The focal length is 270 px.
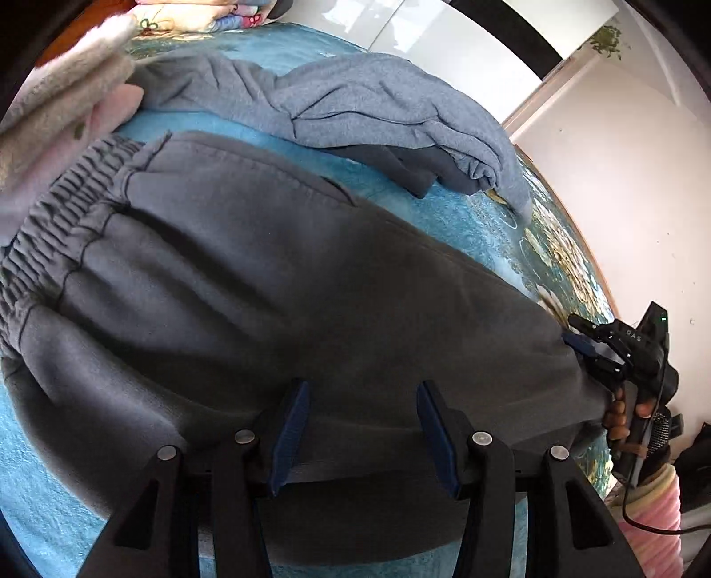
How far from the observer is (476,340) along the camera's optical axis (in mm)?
184

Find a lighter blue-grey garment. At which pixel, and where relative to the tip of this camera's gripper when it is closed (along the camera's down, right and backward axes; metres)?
[381,106], offset (-0.239, 0.023, -0.085)

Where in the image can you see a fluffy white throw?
[48,111]

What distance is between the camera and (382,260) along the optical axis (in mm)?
170

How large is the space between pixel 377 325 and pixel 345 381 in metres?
0.04

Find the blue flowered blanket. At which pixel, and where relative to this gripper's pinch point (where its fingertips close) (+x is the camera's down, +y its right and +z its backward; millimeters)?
[449,213], offset (-146, 103, -156)

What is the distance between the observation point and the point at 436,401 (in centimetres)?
9.7

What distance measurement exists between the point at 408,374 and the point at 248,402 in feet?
0.28

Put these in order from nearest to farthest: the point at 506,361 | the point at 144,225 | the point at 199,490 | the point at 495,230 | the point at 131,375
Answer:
the point at 199,490
the point at 131,375
the point at 144,225
the point at 506,361
the point at 495,230

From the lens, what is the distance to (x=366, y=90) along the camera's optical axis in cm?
21.4

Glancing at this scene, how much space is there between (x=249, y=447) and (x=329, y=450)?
0.05 m

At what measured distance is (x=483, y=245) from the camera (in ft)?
0.95

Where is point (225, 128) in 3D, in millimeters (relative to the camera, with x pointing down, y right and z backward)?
(-167, -121, -186)

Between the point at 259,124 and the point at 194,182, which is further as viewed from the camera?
the point at 259,124

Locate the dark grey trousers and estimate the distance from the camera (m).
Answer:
(276, 284), 0.132 m

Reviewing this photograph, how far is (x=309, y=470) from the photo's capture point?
0.10 metres

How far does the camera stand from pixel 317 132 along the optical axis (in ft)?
0.70

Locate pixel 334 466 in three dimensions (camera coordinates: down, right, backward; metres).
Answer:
(0.065, -0.010, -0.103)

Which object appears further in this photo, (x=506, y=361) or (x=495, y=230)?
(x=495, y=230)

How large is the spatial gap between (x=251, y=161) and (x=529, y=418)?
0.27 metres

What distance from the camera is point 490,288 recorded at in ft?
0.70
